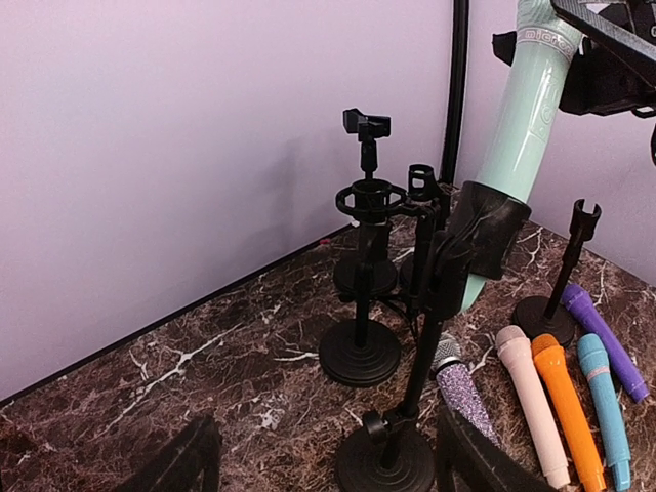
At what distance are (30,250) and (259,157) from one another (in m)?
0.381

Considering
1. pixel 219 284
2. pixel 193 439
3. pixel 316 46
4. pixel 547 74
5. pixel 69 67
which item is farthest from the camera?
pixel 219 284

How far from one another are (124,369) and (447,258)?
489 mm

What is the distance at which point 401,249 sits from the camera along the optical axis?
0.661 metres

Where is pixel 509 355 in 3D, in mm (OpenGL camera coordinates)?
(252, -142, -404)

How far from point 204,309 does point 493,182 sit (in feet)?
1.618

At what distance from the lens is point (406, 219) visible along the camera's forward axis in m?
0.745

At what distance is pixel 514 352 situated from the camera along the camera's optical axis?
1.316ft

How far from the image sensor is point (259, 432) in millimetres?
378

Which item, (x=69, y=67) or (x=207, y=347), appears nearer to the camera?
(x=69, y=67)

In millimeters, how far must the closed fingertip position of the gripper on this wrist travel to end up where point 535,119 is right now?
178

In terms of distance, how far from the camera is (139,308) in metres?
0.520

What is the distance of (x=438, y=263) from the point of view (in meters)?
0.159

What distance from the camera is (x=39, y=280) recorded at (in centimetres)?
38.7

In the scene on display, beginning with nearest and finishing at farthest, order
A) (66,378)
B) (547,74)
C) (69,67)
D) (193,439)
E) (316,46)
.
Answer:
(193,439) < (547,74) < (69,67) < (66,378) < (316,46)

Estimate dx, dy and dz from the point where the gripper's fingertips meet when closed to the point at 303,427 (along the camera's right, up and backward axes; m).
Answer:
(-0.021, -0.161, -0.289)

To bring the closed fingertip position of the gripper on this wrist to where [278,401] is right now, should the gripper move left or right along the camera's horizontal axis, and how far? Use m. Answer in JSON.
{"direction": "left", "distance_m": 0.054}

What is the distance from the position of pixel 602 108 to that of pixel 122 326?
657 millimetres

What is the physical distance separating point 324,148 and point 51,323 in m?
0.554

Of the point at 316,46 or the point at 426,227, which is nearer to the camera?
the point at 426,227

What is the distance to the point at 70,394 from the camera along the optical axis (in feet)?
1.319

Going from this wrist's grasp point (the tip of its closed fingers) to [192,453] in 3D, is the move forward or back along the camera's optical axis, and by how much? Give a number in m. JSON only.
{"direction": "back", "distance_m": 0.024}

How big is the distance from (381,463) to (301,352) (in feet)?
0.657

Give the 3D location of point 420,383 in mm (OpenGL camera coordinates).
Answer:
(68, -92, -218)

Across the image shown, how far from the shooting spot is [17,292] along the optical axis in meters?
0.368

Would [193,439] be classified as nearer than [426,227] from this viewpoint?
Yes

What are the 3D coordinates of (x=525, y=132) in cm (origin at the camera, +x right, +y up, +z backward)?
(10.9, 6.1, -15.8)
